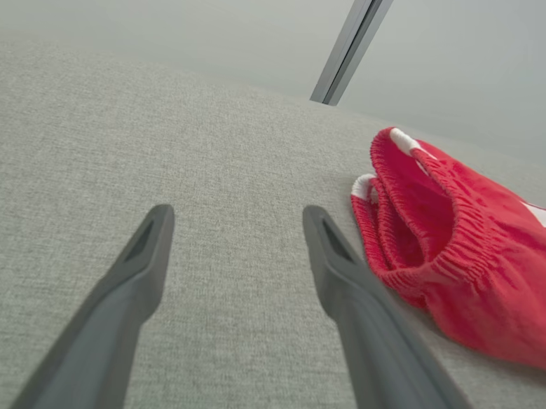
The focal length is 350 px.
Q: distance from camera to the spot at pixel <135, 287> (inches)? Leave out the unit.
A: 3.0
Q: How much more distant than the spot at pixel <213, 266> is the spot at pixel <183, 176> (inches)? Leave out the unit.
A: 1.5
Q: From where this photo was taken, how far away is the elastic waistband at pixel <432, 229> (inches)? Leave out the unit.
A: 7.7
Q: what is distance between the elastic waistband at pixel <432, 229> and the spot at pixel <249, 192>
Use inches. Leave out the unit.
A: 4.2
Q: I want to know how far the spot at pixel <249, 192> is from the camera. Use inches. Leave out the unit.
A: 8.6
